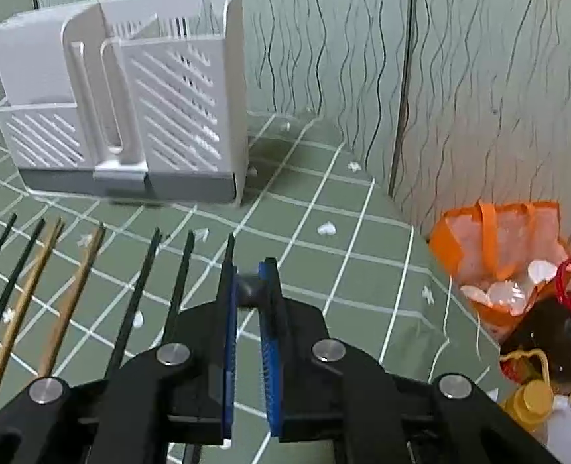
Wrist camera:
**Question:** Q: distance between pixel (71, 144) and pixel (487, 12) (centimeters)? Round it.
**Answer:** about 62 centimeters

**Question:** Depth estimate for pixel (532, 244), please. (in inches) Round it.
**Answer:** about 25 inches

